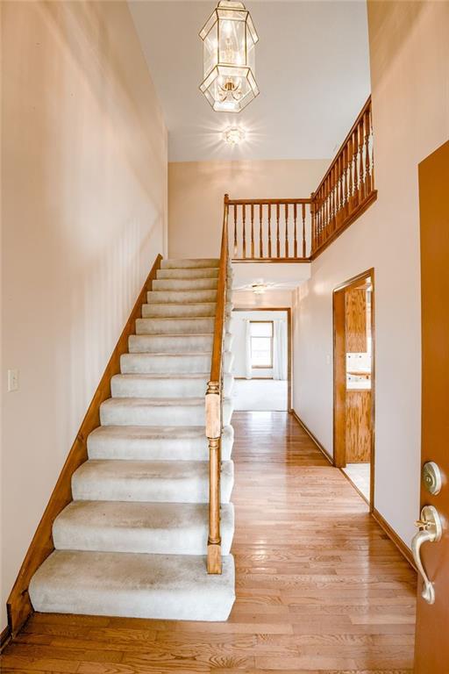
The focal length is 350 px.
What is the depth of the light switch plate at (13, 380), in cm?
178.2
